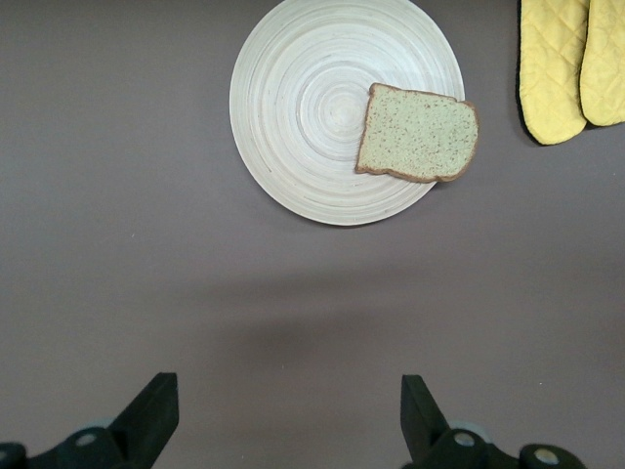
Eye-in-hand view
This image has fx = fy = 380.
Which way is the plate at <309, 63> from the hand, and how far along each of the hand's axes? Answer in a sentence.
That's 0.0 inches right, 10.3 inches up and 14.1 inches forward.
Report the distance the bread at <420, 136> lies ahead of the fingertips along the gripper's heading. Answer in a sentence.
I'd say 13.1 inches.
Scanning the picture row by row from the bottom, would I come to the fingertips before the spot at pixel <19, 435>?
No.
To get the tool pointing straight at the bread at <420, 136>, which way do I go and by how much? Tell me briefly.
5.6 inches right and 6.5 inches up, roughly.
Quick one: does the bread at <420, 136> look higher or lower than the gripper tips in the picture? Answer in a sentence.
The bread at <420, 136> is higher in the picture.
